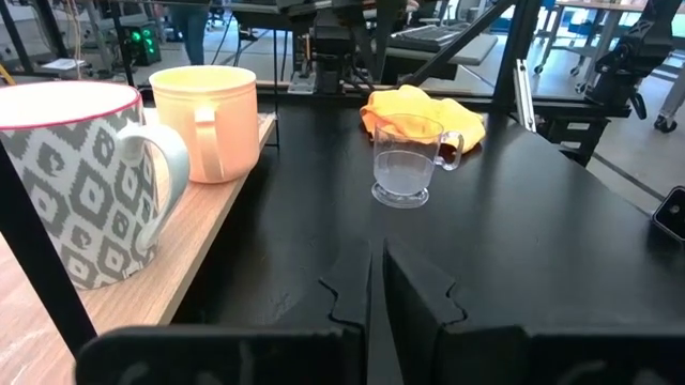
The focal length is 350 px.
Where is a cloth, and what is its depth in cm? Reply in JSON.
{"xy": [408, 101], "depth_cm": 58.3}
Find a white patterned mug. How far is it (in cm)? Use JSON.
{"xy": [75, 134], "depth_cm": 14.1}
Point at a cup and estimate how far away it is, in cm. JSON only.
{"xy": [414, 154], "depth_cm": 37.1}
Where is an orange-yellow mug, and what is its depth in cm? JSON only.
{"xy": [206, 94], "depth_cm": 26.2}
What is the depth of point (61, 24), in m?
4.194
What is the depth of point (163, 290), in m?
0.179
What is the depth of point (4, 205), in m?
0.107
